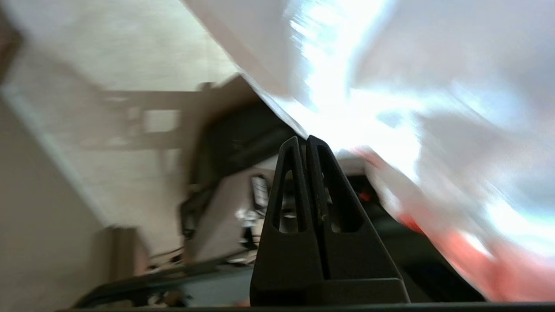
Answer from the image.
The point at <133, 211> is less than 40 cm from camera, true?
[A] No
[B] Yes

[A] No

I want to know how far the point at <195, 111> is from the camera.
[A] 136.9 cm
[B] 266.9 cm
[C] 36.0 cm
[D] 70.2 cm

[D] 70.2 cm

Range to the point at <140, 79>?
[A] 35.5 cm
[B] 21.1 cm
[C] 59.8 cm
[D] 12.5 cm

[C] 59.8 cm

Which of these is closer to the viewer: the point at <124, 139> or the point at <175, 9>?
[A] the point at <124, 139>
[B] the point at <175, 9>

[B] the point at <175, 9>

Depth estimate for the point at <175, 54>, please.
[A] 57.4 cm
[B] 23.9 cm
[C] 88.9 cm
[D] 37.0 cm

[A] 57.4 cm

From the camera, how far is the point at <70, 10>?
[A] 6.8 cm
[B] 12.8 cm
[C] 24.2 cm
[D] 45.6 cm

[D] 45.6 cm

